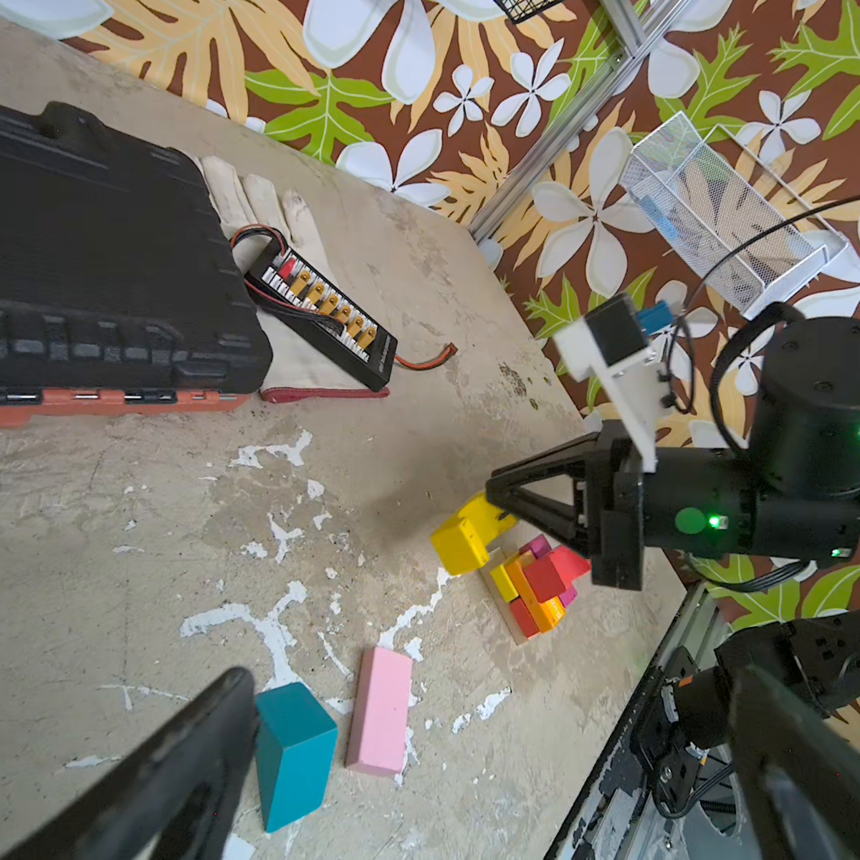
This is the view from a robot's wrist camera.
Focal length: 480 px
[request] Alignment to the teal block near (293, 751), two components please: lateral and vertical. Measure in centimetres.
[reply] Left 9.4 cm / down 14.7 cm
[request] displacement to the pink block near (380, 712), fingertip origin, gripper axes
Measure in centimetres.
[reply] Left 6.4 cm / down 18.0 cm / forward 12.1 cm
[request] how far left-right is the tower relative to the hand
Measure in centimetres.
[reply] Right 3.8 cm
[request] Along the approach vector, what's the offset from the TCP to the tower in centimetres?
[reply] 23.5 cm
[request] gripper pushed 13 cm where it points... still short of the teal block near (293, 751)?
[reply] No
